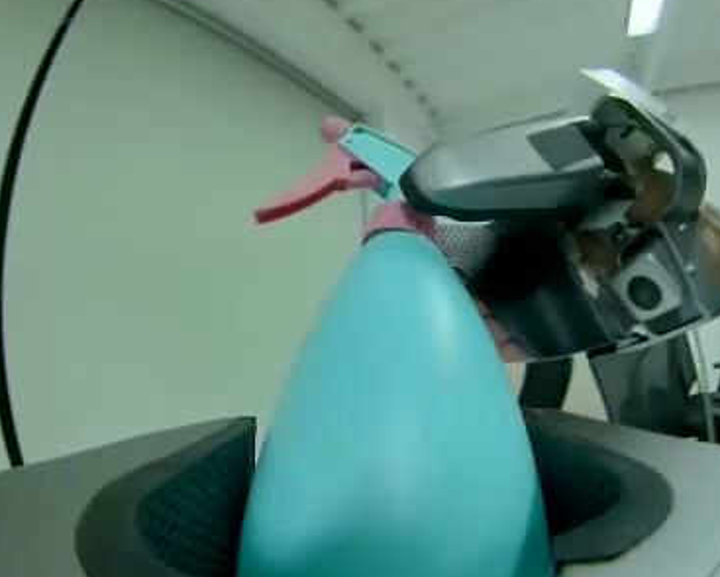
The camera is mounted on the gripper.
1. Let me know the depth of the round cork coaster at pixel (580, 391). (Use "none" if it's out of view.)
none
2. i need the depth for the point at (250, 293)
That's 120.8 cm.
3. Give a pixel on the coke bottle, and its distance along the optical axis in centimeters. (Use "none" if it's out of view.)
none
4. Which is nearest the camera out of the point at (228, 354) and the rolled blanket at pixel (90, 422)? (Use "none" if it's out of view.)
none
